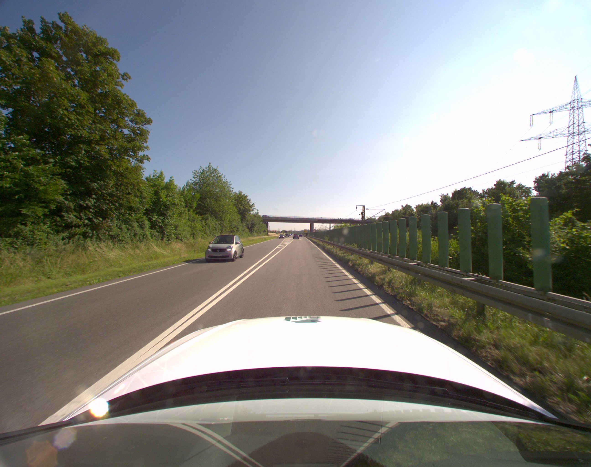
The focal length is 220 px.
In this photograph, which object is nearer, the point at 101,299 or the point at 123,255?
the point at 101,299

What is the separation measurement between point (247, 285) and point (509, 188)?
51651 mm

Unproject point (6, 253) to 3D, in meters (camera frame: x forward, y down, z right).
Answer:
(7.88, 0.75, -10.43)

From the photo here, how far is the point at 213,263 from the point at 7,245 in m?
7.76

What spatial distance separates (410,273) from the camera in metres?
5.61

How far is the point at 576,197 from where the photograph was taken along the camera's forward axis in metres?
28.0

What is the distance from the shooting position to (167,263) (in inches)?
495

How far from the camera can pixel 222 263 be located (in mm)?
12098

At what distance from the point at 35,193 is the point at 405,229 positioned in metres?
14.1

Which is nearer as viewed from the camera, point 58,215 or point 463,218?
point 463,218

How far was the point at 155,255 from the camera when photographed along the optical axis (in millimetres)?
13773

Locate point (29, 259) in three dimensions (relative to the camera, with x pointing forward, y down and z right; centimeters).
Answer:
(818, 101, -998)

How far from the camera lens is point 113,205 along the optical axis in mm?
12518

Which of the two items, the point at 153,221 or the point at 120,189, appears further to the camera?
the point at 153,221

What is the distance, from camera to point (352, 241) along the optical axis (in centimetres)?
1348

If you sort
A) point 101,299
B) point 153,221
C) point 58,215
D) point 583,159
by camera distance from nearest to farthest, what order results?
1. point 101,299
2. point 58,215
3. point 153,221
4. point 583,159

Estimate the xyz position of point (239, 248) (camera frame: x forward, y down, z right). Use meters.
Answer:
(13.78, 1.02, -3.77)

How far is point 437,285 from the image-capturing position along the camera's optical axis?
4493 mm

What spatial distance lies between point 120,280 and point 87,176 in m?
5.76

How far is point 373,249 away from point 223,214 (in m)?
26.5

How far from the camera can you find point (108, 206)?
471 inches

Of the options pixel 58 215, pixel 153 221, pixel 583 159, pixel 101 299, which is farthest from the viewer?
pixel 583 159

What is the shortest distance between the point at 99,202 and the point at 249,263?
26.7 feet
